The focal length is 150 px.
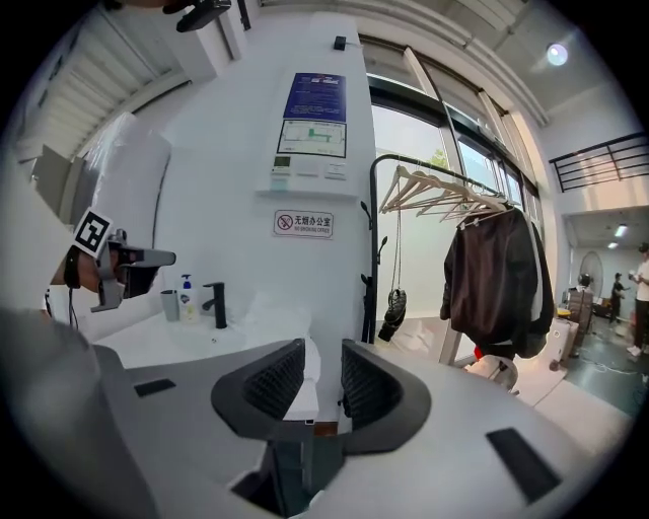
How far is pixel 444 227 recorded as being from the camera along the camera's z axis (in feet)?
2.860

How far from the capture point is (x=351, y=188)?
0.593 metres

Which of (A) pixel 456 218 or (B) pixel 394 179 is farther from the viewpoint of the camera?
(A) pixel 456 218

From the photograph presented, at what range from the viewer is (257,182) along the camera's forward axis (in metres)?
0.563

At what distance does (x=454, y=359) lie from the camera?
3.318ft

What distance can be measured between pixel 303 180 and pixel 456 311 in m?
1.109

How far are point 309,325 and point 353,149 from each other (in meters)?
0.797

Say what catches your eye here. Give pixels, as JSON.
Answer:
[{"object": "dark jacket", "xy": [496, 284]}]

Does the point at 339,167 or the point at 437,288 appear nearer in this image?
the point at 339,167

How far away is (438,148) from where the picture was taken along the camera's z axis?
1.072 meters

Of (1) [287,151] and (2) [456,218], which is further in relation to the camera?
(2) [456,218]

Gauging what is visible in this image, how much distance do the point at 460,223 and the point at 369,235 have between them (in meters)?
0.706

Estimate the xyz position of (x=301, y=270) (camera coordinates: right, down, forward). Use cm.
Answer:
(-10.2, 2.9, 63.0)

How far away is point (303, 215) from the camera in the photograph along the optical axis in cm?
62.8

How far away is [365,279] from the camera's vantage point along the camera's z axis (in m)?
0.574

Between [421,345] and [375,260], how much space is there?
1.097m

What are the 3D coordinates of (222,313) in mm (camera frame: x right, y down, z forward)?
(-401, 196, 511)

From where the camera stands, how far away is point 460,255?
30.71 inches
